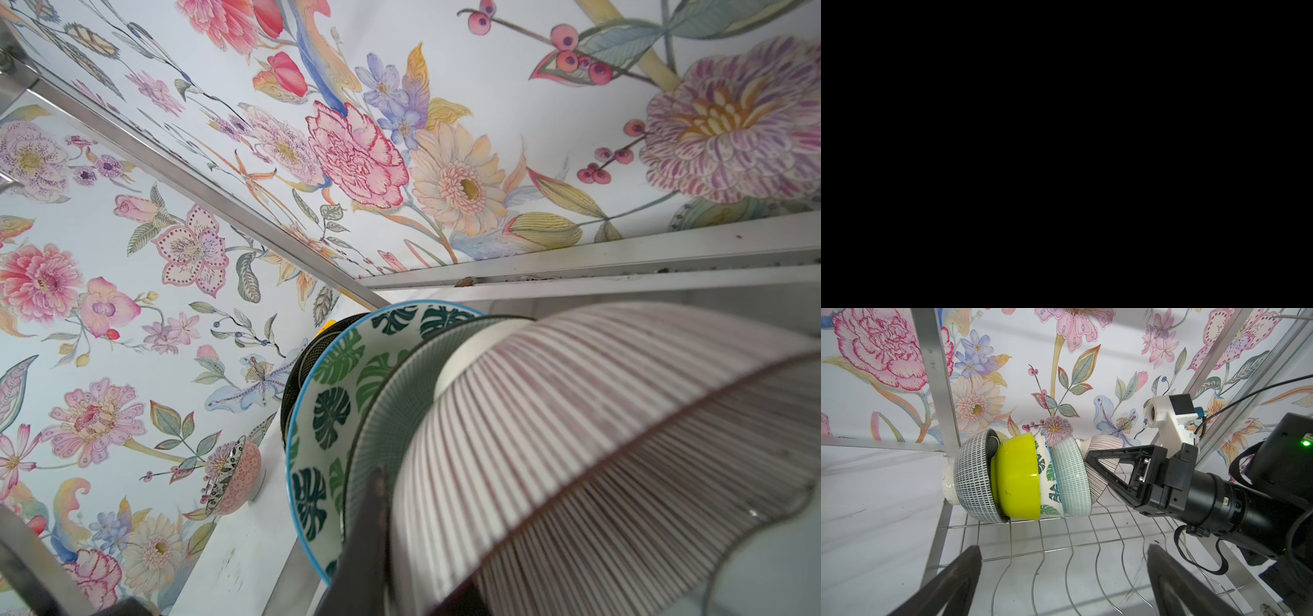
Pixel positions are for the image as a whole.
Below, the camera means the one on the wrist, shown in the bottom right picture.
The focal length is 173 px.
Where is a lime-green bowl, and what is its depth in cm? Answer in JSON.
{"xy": [1017, 479], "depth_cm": 18.7}
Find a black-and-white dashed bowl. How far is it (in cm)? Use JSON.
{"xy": [973, 479], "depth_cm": 17.2}
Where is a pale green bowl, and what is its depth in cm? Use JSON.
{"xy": [1071, 479], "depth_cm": 20.8}
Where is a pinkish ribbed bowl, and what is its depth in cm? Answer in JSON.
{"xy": [1096, 484], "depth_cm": 22.2}
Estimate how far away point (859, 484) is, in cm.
26.0
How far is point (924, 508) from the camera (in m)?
0.26
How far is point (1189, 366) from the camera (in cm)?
39.7
